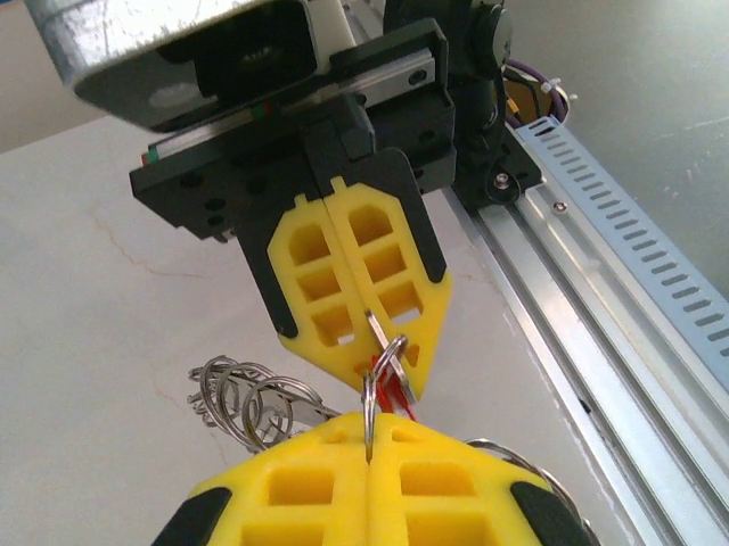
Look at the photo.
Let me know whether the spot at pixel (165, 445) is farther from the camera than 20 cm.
Yep.
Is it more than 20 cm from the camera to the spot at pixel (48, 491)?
Yep.
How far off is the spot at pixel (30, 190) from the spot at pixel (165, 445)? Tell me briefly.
roughly 39.1 cm
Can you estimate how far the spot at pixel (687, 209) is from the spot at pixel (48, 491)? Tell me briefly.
It comes to 50.6 cm.
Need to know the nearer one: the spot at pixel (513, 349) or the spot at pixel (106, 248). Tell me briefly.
The closer one is the spot at pixel (513, 349).
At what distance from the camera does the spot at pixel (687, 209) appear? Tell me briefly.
The camera is 33.4 cm from the spot at pixel (687, 209).
